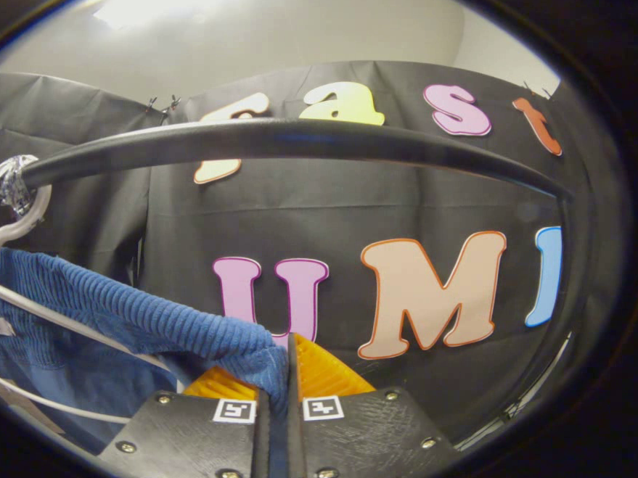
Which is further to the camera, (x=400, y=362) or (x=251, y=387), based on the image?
(x=400, y=362)

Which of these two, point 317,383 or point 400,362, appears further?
point 400,362

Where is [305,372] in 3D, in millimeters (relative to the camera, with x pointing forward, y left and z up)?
(94, 3, -72)

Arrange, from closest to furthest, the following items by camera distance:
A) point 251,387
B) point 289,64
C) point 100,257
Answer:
point 251,387 < point 100,257 < point 289,64

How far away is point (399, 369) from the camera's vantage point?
0.444 metres

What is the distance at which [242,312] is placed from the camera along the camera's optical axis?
1.725 feet

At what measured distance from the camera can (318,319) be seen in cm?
48.6

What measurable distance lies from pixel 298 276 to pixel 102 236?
588 mm

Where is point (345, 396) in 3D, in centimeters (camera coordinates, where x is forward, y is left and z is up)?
(6.8, -1.4, -6.6)

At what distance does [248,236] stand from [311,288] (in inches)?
8.06

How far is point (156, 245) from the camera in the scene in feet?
1.952

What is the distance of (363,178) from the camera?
1.628ft

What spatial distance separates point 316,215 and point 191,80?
3.100 feet

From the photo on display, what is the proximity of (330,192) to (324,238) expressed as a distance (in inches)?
4.57

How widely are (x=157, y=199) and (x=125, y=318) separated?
0.706m

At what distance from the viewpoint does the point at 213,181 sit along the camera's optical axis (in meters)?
0.575

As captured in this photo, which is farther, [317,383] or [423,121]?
[423,121]

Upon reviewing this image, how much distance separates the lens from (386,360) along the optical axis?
1.481ft

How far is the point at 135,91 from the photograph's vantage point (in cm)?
58.3

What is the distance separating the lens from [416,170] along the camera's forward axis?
0.478 meters

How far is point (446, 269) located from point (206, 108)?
0.945m

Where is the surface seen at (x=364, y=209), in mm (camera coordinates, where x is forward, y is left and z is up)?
(485, -99, 69)

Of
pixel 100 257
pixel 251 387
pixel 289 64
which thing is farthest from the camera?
pixel 289 64
